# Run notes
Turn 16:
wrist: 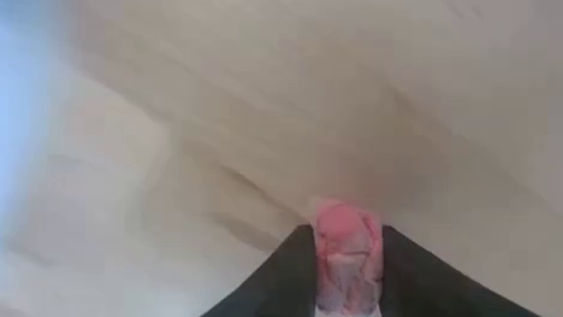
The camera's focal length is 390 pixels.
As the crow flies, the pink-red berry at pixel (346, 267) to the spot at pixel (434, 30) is 6.8 cm.
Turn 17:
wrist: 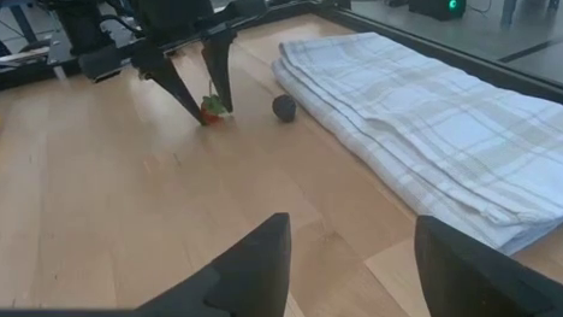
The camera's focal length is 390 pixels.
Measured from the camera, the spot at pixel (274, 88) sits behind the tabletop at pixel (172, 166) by 11.2 cm.
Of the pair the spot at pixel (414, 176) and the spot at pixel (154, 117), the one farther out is the spot at pixel (154, 117).
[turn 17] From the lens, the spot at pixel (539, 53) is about 260.8 cm away.
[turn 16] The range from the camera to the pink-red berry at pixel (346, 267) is 10.2 cm.
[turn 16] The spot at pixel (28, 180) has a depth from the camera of 13.4 cm.
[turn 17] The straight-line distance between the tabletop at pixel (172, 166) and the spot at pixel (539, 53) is 303.9 cm.
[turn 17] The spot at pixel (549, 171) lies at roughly 24.4 cm from the camera.
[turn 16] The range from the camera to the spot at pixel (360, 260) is 10.2 cm.
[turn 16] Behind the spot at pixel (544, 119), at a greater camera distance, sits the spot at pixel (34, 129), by 2.3 cm.
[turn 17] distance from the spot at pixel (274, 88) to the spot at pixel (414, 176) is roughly 24.6 cm
